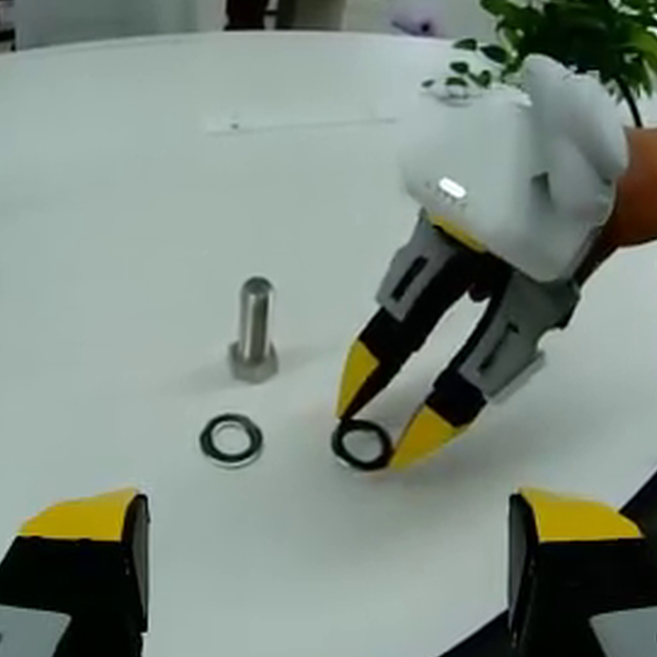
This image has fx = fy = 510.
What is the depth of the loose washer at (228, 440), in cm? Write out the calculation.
Real size: about 3.7 cm
Opposite edges: (200, 440), (263, 440)
Apparent size = 263 - 200 = 63 px
Distance from the camera = focal length * real size / apparent size = 510 * 3.7 / 63 = 30.0 cm
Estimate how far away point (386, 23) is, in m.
3.104
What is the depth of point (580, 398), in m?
0.341
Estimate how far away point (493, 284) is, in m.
0.238
